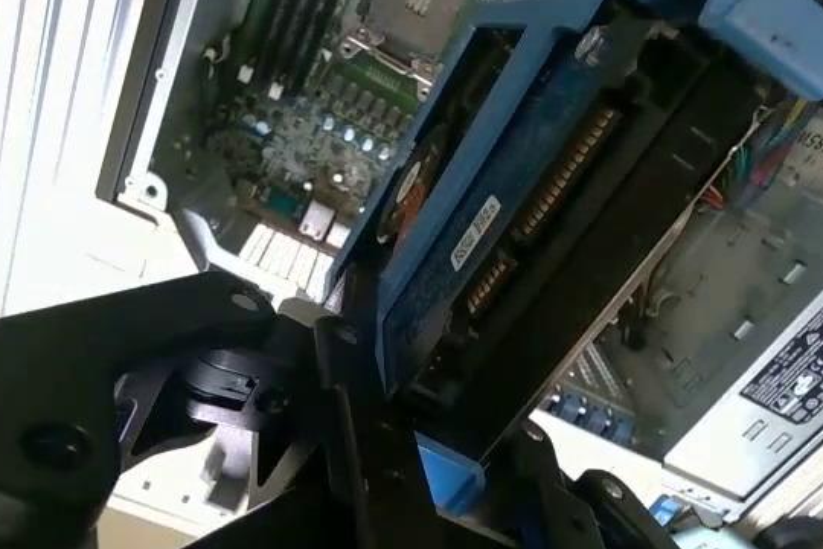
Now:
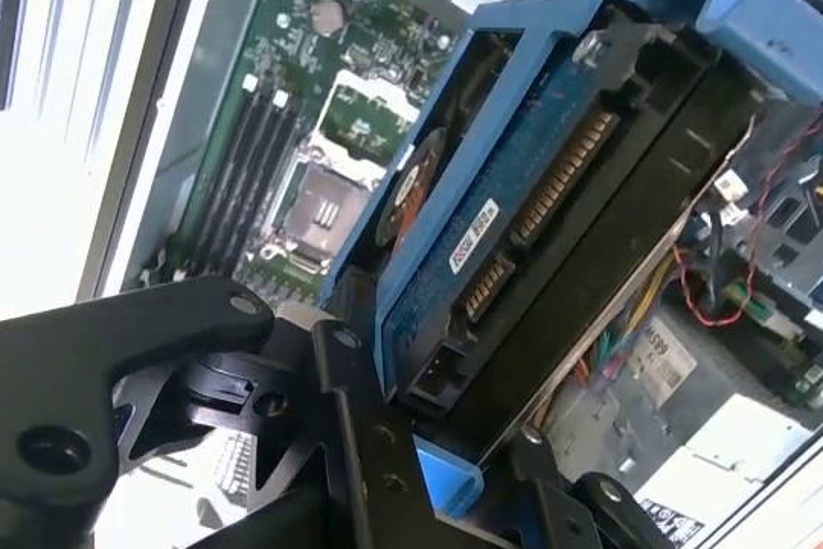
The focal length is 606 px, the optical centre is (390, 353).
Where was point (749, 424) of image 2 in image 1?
out of view
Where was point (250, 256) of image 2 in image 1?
[327, 56]
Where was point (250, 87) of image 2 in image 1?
out of view
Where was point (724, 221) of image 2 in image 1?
out of view
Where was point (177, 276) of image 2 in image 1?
[242, 75]
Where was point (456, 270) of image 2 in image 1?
moved
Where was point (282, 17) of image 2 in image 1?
out of view
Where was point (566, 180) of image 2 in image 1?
moved
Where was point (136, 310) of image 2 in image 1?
on the gripper
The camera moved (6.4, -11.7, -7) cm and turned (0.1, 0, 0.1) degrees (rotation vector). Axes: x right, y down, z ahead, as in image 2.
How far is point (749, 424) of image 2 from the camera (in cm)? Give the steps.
Match in image 1: out of view, so can't triangulate
Depth ≈ 34.9 cm
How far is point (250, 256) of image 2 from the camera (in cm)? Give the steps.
Match in image 1: (327, 56)
Lens distortion: small
With the camera's turn undone = (327, 56) rotated by (-0.1, 0, -0.1) degrees = (327, 57)
Parallax in y = 57 - 256 = -199 px
Pixels from centre = 57 - 353 = -296 px
Depth = (focal length · move down - pixels from centre · move ahead) / parallax = (606 · (-11.7) - (-296) · (-7)) / (-199) = (-7090.2 - 2072) / (-199) = -9162.2 / (-199) = 46.0 cm
